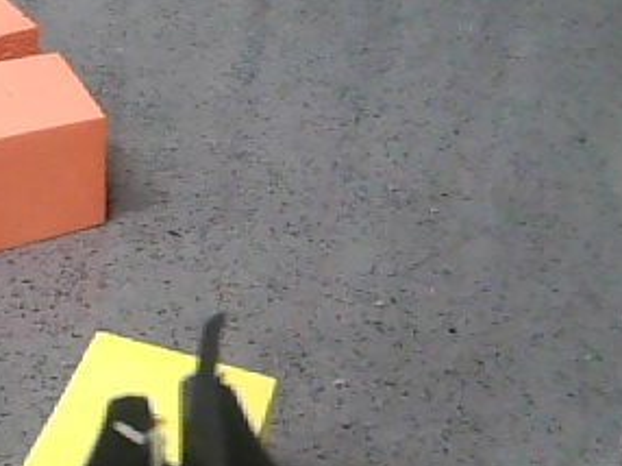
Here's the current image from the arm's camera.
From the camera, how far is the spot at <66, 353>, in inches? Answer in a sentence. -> From the viewpoint of this photo, the spot at <66, 353> is 16 inches away.
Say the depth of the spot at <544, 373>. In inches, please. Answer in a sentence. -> The distance from the camera to the spot at <544, 373> is 17 inches.
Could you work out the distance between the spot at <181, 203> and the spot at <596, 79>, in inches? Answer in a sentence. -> The direct distance between the spot at <181, 203> and the spot at <596, 79> works out to 11 inches.
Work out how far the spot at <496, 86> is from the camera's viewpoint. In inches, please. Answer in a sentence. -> From where the picture was taken, the spot at <496, 86> is about 24 inches away.
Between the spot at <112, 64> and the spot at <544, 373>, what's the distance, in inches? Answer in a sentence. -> The real-world distance between the spot at <112, 64> and the spot at <544, 373> is approximately 11 inches.
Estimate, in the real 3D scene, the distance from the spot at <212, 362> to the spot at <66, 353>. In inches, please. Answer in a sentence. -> The spot at <212, 362> and the spot at <66, 353> are 12 inches apart.
